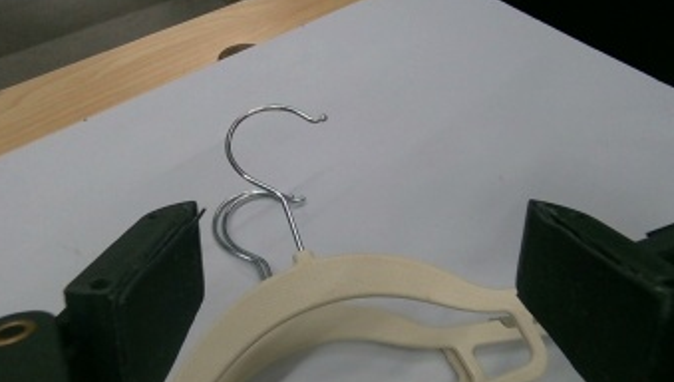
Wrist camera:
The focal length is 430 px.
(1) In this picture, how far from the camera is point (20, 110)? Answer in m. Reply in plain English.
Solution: The distance between the lens and point (20, 110) is 0.316 m.
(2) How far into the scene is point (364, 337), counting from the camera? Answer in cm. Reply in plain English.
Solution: From where the picture was taken, point (364, 337) is about 21.2 cm away.
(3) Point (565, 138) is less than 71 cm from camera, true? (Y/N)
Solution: Y
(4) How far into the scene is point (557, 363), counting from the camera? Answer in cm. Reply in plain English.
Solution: Point (557, 363) sits 21.8 cm from the camera.
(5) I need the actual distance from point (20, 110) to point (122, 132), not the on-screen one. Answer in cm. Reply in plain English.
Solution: Measured in 3D, the distance from point (20, 110) to point (122, 132) is 10.2 cm.
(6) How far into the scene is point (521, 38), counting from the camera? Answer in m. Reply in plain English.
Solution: The distance from the camera to point (521, 38) is 0.409 m.
